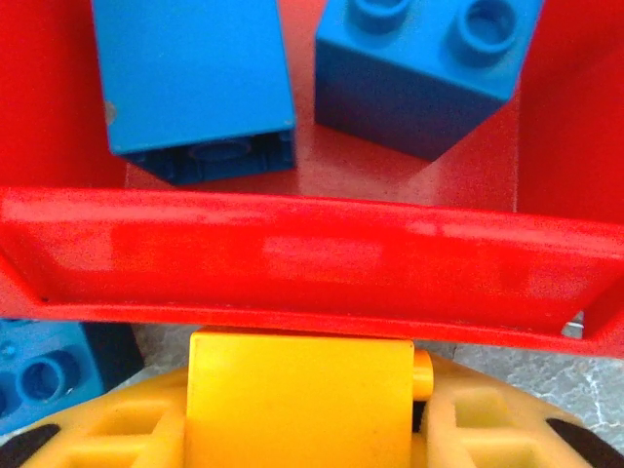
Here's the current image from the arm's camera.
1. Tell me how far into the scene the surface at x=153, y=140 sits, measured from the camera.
64 mm
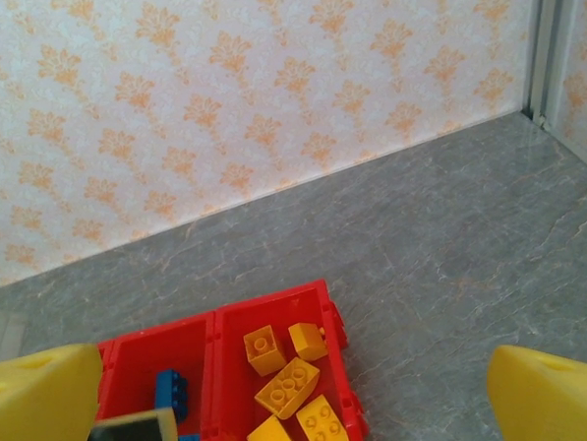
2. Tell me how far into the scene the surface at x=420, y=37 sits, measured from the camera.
529 mm
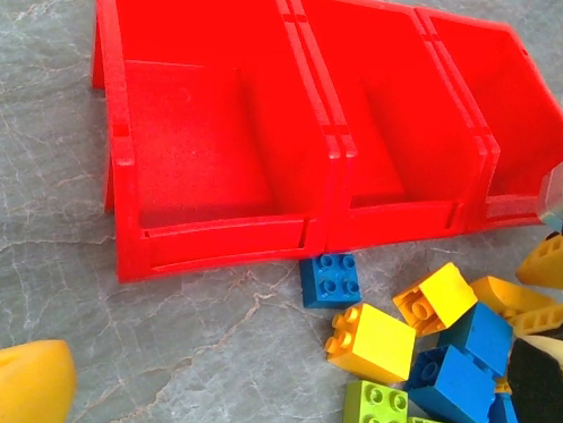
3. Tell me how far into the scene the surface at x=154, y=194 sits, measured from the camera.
278 mm
